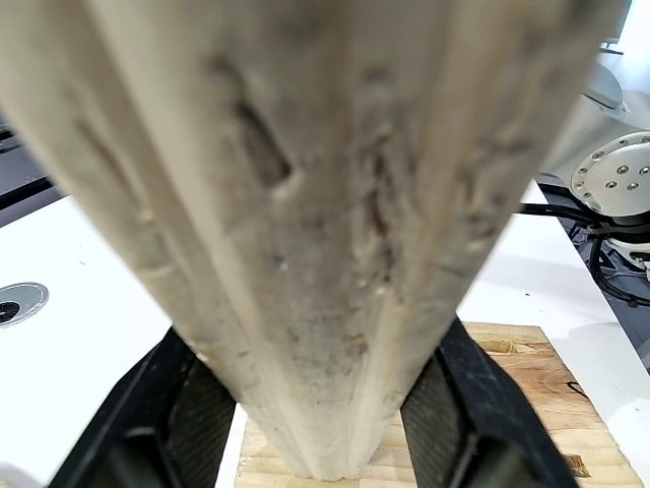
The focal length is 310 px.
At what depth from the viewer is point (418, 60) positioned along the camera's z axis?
0.092ft

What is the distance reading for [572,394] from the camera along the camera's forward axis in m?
0.209

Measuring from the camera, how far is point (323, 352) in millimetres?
54

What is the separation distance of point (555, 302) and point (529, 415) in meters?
0.345

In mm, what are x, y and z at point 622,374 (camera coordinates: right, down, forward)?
(258, 94, 265)

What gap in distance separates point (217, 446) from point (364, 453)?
1.86 inches

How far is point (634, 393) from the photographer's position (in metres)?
0.252

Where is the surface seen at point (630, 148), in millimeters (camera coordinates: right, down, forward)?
(163, -63, 163)

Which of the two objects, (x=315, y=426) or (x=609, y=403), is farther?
(x=609, y=403)

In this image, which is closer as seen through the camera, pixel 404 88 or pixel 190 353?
pixel 404 88

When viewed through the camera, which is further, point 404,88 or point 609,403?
point 609,403

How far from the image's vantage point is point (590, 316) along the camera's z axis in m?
0.318

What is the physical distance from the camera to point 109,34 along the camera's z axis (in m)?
0.026

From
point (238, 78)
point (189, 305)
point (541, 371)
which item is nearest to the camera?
point (238, 78)

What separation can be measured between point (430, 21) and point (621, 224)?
0.800 ft

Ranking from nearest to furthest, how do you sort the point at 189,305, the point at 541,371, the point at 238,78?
the point at 238,78
the point at 189,305
the point at 541,371

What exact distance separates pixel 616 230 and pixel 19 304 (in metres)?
0.452

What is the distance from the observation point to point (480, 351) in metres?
0.063

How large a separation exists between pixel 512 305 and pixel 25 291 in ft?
1.491

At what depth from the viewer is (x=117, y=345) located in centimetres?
24.0

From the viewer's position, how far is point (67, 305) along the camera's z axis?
0.261m

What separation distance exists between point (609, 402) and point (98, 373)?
39.1 cm

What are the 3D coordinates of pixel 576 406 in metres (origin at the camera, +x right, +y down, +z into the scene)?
(0.166, 0.092, 0.203)
